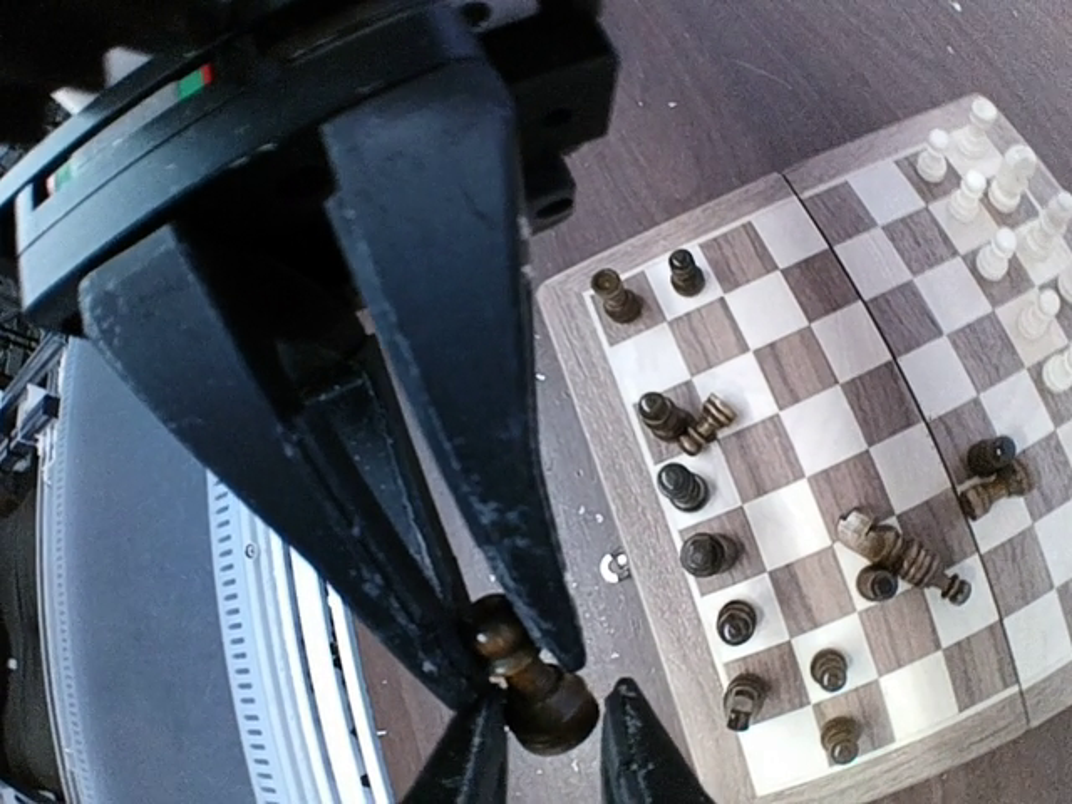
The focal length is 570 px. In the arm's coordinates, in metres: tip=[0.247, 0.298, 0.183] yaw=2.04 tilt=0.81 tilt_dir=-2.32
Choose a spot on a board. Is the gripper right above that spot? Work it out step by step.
Board: at (794, 334)
Where the gripper would land: (553, 702)
Error right in the image ≈ 0.065 m
Error up in the image ≈ 0.124 m
Image right, in the arm's axes = (cos(yaw), sin(yaw)) = (cos(2.04), sin(2.04)) = (-0.452, 0.892)
Image up, in the arm's axes = (-sin(yaw), cos(yaw)) = (-0.892, -0.452)
Move = error right · image right + error up · image up = 0.065 · (-0.452, 0.892) + 0.124 · (-0.892, -0.452) = (-0.140, 0.002) m
Goal = tip + move = (0.247, 0.298) + (-0.140, 0.002) = (0.107, 0.300) m
Distance to move = √((-0.140)² + 0.002²) = 0.140 m
Lined up (within 0.02 m)? 0.140 ≥ 0.02, so no
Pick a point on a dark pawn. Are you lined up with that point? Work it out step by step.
Dark pawn: at (687, 277)
Where the gripper would land: (553, 702)
Error right in the image ≈ 0.021 m
Error up in the image ≈ 0.154 m
Image right, in the arm's axes = (cos(yaw), sin(yaw)) = (cos(2.04), sin(2.04)) = (-0.452, 0.892)
Image up, in the arm's axes = (-sin(yaw), cos(yaw)) = (-0.892, -0.452)
Move = error right · image right + error up · image up = 0.021 · (-0.452, 0.892) + 0.154 · (-0.892, -0.452) = (-0.147, -0.051) m
Goal = tip + move = (0.247, 0.298) + (-0.147, -0.051) = (0.100, 0.247) m
Distance to move = √((-0.147)² + (-0.051)²) = 0.156 m
Lined up (within 0.02 m)? 0.156 ≥ 0.02, so no
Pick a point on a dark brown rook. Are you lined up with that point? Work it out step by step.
Dark brown rook: at (623, 305)
Where the gripper would land: (553, 702)
Error right in the image ≈ -0.010 m (as if seen from straight overhead; perspective puts the point's pixel right of the landing spot)
Error up in the image ≈ 0.146 m
Image right, in the arm's axes = (cos(yaw), sin(yaw)) = (cos(2.04), sin(2.04)) = (-0.452, 0.892)
Image up, in the arm's axes = (-sin(yaw), cos(yaw)) = (-0.892, -0.452)
Move = error right · image right + error up · image up = -0.010 · (-0.452, 0.892) + 0.146 · (-0.892, -0.452) = (-0.126, -0.075) m
Goal = tip + move = (0.247, 0.298) + (-0.126, -0.075) = (0.121, 0.223) m
Distance to move = √((-0.126)² + (-0.075)²) = 0.147 m
Lined up (within 0.02 m)? 0.147 ≥ 0.02, so no
